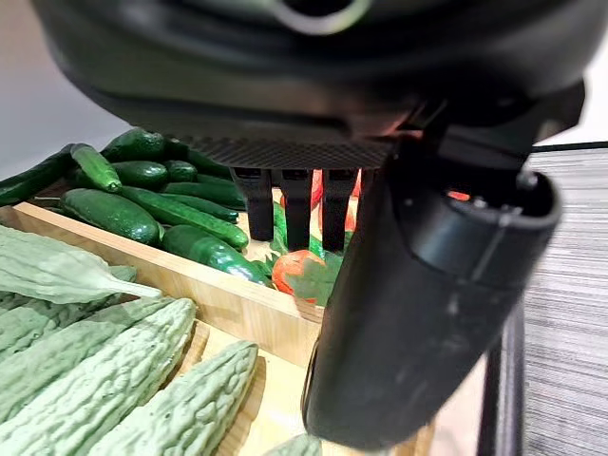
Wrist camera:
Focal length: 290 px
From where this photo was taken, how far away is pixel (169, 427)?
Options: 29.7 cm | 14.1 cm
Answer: 14.1 cm
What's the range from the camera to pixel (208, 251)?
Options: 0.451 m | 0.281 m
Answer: 0.281 m
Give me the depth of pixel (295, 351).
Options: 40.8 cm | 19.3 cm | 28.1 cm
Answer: 19.3 cm
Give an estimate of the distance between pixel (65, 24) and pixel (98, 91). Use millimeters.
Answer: 12 mm
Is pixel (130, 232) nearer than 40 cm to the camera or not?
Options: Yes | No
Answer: Yes
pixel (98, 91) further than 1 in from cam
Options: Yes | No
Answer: Yes
